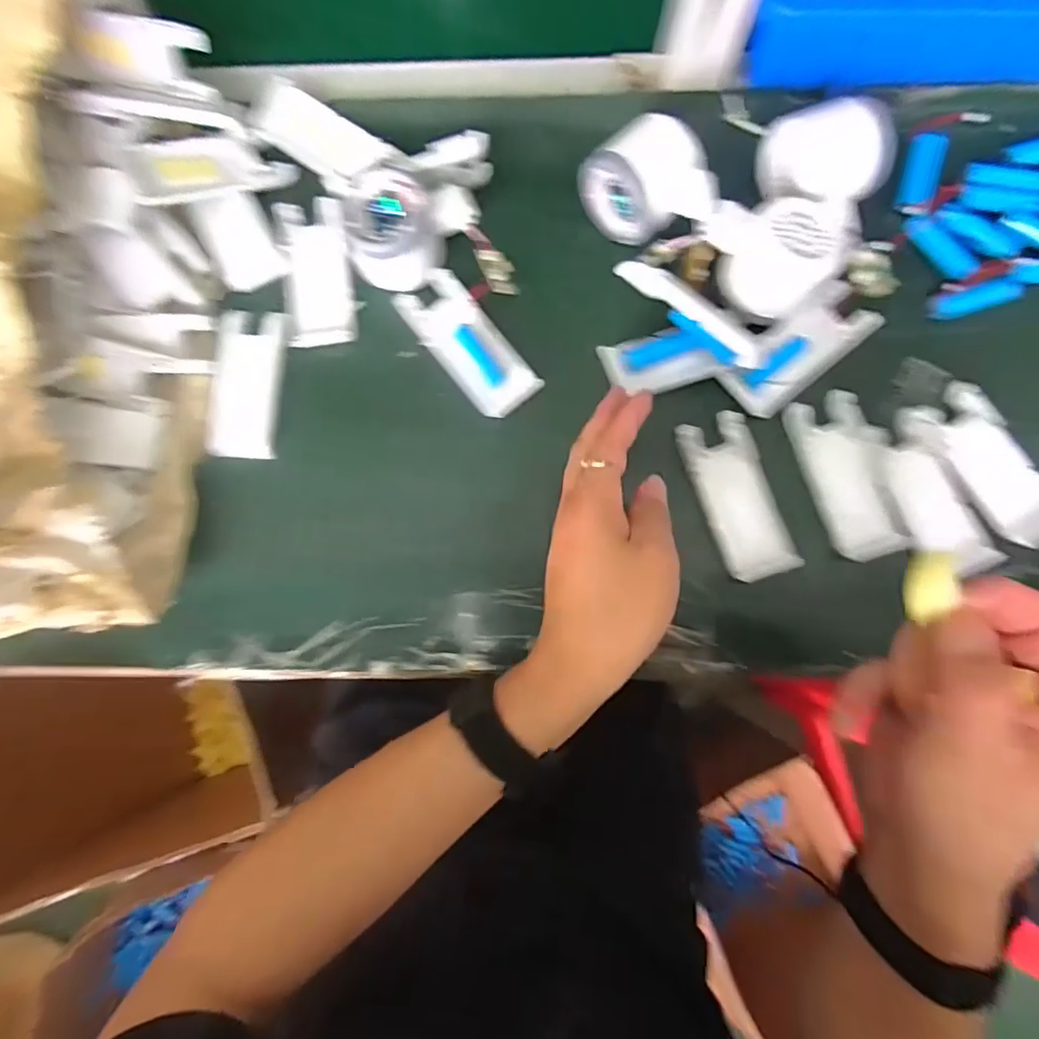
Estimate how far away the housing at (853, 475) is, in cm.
35.8
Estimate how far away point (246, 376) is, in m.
0.373
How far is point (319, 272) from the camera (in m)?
0.373
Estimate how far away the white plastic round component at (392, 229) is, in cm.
36.0
